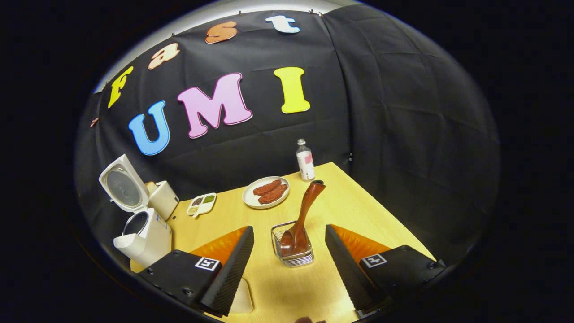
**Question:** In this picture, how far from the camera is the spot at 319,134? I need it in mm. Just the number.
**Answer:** 814

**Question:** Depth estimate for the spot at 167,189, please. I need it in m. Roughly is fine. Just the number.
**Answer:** 0.56

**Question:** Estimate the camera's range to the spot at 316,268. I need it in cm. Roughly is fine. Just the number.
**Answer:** 24

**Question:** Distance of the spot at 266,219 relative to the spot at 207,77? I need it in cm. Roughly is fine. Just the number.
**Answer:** 80

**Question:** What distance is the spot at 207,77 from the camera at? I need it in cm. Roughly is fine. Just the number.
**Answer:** 52

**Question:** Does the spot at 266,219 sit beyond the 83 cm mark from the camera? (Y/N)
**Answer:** N

